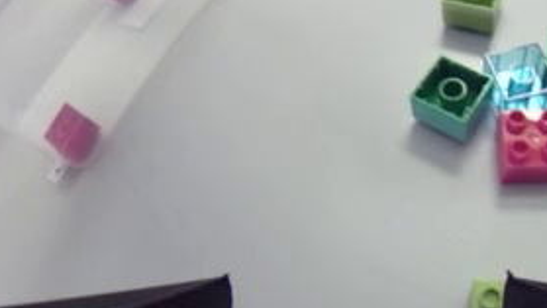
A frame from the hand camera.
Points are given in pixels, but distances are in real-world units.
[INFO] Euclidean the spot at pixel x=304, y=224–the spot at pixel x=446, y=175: 0.075 metres
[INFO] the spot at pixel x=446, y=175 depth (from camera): 0.206 metres
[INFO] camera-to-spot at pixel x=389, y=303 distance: 0.188 metres
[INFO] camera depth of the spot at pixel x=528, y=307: 0.083 metres
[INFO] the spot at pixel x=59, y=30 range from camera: 0.237 metres
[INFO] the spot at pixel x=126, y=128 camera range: 0.302 metres
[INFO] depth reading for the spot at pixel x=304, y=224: 0.221 metres
